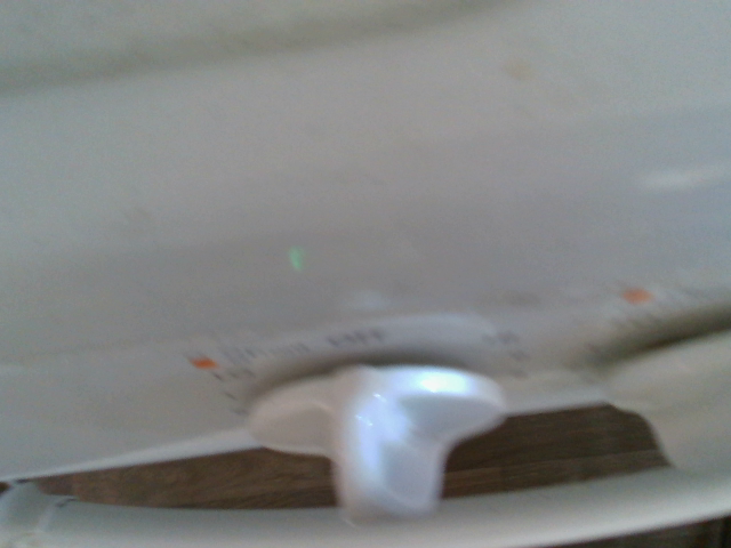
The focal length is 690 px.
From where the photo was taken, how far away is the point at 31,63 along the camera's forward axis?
0.09 metres

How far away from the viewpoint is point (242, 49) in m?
0.08

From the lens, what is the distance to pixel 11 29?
0.09 meters

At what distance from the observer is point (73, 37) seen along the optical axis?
0.09 m

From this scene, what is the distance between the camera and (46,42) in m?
0.09

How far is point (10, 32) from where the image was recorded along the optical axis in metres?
0.09

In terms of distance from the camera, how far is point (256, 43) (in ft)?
0.27
